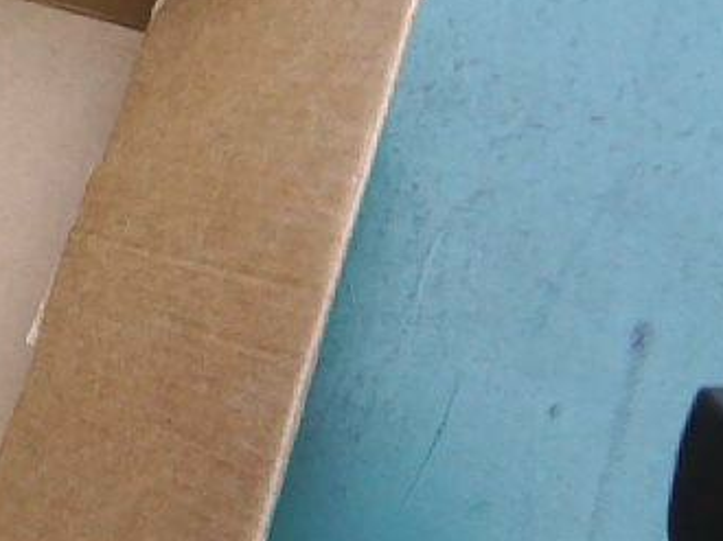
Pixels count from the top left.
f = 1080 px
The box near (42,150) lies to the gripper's left.
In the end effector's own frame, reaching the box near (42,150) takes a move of 0.078 m left, 0.052 m down and 0.258 m forward.
